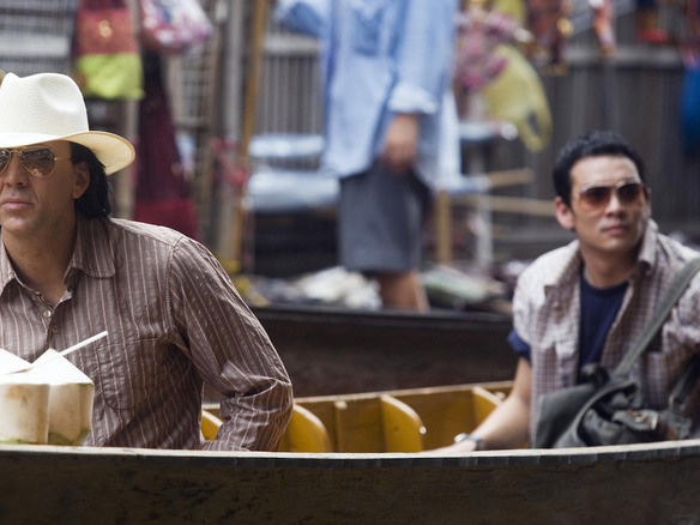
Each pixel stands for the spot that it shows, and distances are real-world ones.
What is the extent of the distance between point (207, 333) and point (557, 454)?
3.25 ft

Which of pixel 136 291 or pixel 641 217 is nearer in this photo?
pixel 136 291

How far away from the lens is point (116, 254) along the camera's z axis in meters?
5.66

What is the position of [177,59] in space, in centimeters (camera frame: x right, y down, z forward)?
(-94, -111, 1343)

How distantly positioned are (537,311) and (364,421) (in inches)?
29.4

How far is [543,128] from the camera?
2064 centimetres

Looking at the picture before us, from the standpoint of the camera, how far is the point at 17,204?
5.41 metres

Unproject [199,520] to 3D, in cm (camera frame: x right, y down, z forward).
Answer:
(-32, 54, 515)

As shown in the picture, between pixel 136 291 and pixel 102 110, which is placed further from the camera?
pixel 102 110

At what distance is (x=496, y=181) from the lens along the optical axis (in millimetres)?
21668

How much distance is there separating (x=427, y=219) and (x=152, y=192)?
803 cm

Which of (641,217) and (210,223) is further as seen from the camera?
(210,223)

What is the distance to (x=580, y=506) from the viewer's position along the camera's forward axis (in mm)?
6180

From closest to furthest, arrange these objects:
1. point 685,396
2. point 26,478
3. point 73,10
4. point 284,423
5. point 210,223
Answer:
point 26,478, point 284,423, point 685,396, point 73,10, point 210,223

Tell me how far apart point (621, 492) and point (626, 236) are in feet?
4.45

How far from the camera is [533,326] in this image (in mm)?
7911

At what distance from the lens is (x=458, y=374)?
1044cm

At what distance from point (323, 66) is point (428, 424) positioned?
4424 millimetres

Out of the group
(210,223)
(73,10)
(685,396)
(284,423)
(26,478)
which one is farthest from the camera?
(210,223)

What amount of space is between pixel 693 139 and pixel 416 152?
1225 cm

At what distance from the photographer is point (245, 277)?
1498 cm

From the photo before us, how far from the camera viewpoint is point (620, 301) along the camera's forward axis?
7.68 m

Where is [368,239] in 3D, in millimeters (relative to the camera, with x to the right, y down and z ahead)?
(90, -113, 11887)
